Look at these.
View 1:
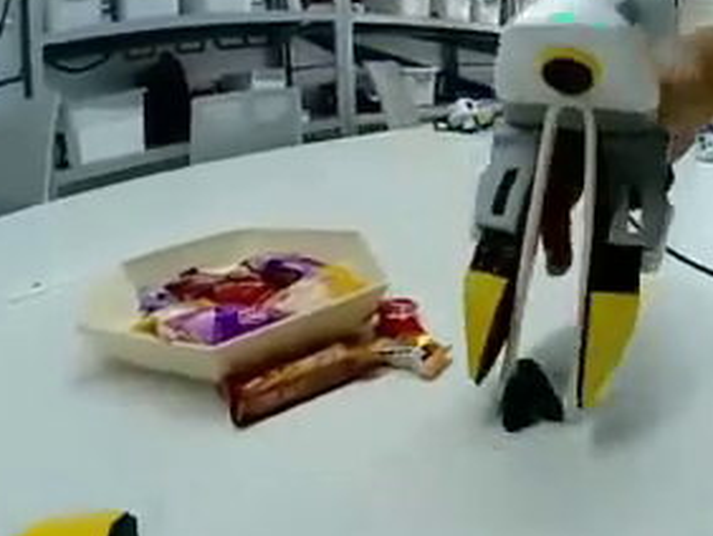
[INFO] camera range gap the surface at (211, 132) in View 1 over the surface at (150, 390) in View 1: 171.3 centimetres
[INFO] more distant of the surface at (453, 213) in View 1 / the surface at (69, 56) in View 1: the surface at (69, 56) in View 1
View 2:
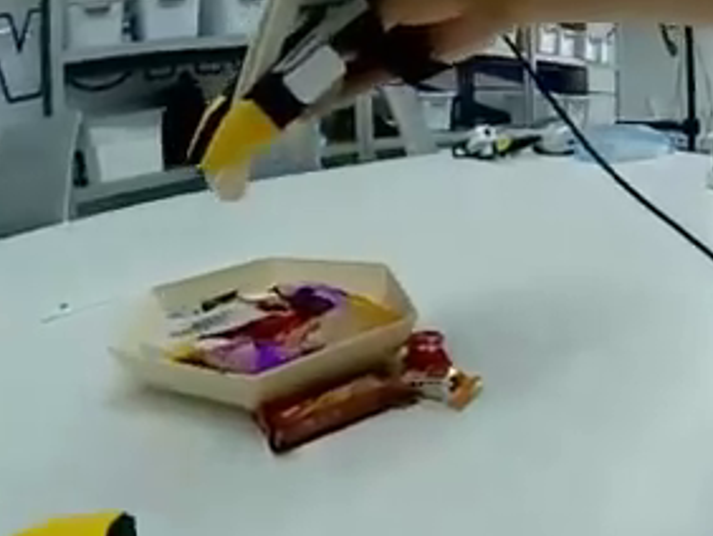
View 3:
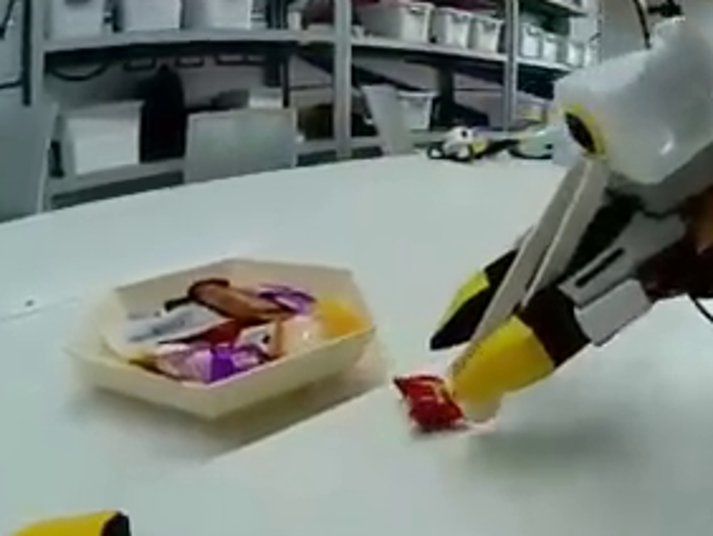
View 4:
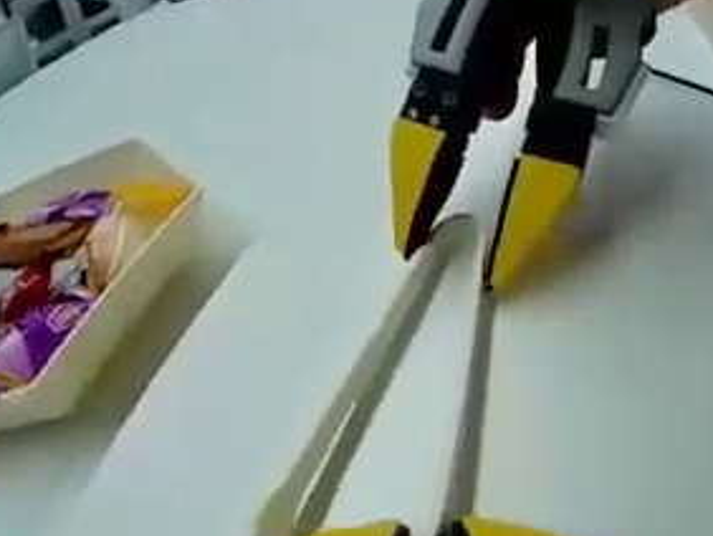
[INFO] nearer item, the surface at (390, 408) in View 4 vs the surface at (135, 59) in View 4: the surface at (390, 408) in View 4
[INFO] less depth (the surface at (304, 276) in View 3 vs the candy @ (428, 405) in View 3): the candy @ (428, 405) in View 3
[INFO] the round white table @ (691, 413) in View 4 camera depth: 13.0 centimetres
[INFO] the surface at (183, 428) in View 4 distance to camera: 17.0 centimetres
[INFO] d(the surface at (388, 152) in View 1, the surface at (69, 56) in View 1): 188.6 centimetres
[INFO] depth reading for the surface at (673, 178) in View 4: 21.8 centimetres
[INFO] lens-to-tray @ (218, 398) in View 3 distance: 26.1 centimetres
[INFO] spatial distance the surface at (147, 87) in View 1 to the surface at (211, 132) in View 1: 73.0 centimetres
